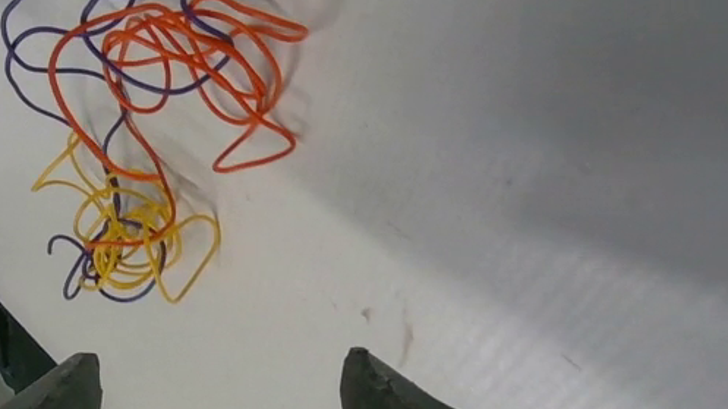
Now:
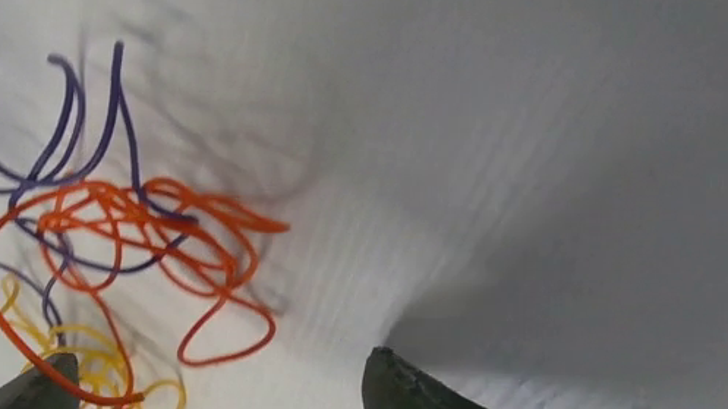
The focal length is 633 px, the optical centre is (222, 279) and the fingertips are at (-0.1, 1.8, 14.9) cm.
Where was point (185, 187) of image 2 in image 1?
[225, 0]
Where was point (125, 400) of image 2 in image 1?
[166, 228]
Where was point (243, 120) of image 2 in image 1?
out of view
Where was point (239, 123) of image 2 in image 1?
out of view
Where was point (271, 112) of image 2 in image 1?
out of view
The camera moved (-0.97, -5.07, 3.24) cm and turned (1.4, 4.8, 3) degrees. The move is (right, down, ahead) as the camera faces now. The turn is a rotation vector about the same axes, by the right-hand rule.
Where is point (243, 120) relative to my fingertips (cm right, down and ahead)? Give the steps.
Match in image 1: out of view, so can't triangulate
Depth by eye ≈ 14.2 cm
Right of the camera = (x − centre x) × depth ÷ focal length = (243 − 222) × 14.2 ÷ 633 = 0.5 cm
Down from the camera = (y − centre y) × depth ÷ focal length = (120 − 279) × 14.2 ÷ 633 = -3.6 cm
Offset = (right, down, depth) − fingertips = (0.5, -3.6, 14.2) − (-0.1, 1.8, 14.9) = (0.6, -5.4, -0.7) cm
Would closing now pinch that exact spot? no
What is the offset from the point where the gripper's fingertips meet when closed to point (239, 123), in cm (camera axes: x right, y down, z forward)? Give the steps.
Match in image 1: out of view, so can't triangulate
Depth by eye ≈ 14.3 cm
Right of the camera = (x − centre x) × depth ÷ focal length = (239 − 222) × 14.3 ÷ 633 = 0.4 cm
Down from the camera = (y − centre y) × depth ÷ focal length = (123 − 279) × 14.3 ÷ 633 = -3.5 cm
Offset = (right, down, depth) − fingertips = (0.4, -3.5, 14.3) − (-0.1, 1.8, 14.9) = (0.5, -5.3, -0.6) cm
Would closing now pinch that exact spot? no
